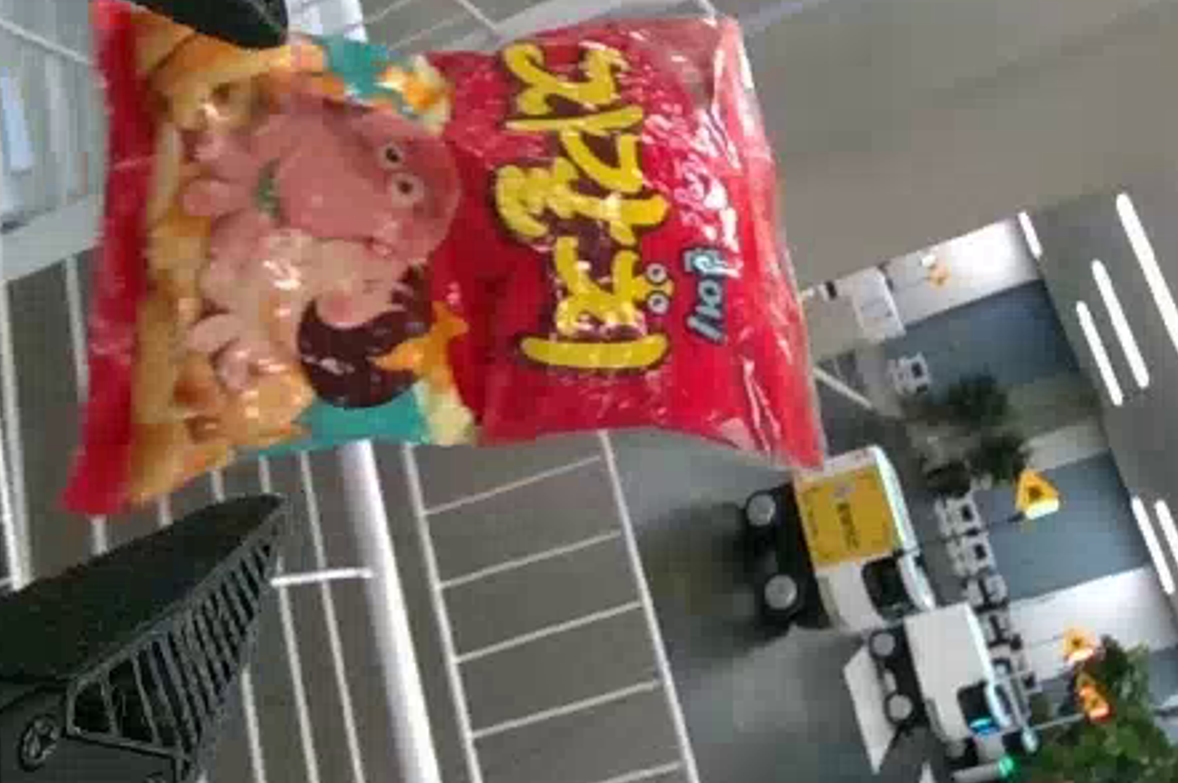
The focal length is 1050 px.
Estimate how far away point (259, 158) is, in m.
0.305
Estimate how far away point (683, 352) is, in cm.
32.2
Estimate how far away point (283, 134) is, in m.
0.308
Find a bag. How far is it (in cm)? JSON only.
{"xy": [446, 243], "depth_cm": 31.9}
